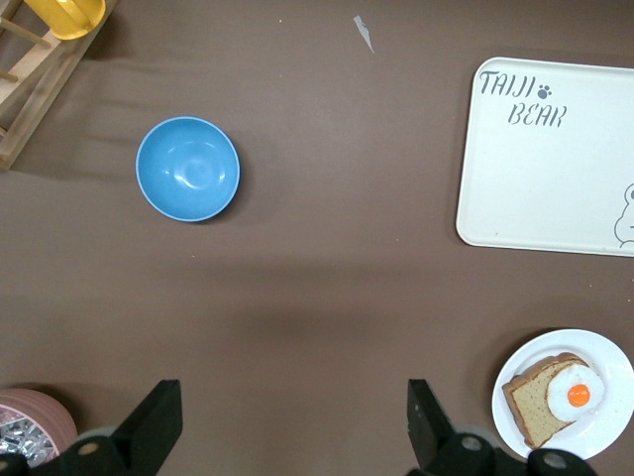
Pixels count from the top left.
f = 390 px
If I'm looking through this camera, how far away is the point at 605,99? In inches, please. A rough figure will do. Reply in plain English.
=> The point at 605,99 sits about 22 inches away.
Tell me the distance from the camera to the plate at 616,369. In inches, please. A rough figure will do. Reply in plain English.
=> About 23 inches from the camera.
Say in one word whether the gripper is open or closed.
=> Open
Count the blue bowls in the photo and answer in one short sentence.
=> There is one blue bowl.
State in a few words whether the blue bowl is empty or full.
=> Empty and upright
depth of the point at 465,51
In inches, please. A rough figure will do. Reply in plain English.
=> 21 inches.
What's the range from the camera to the point at 395,276? In inches, please. A rough figure will do. Reply in plain English.
=> I'd say 23 inches.
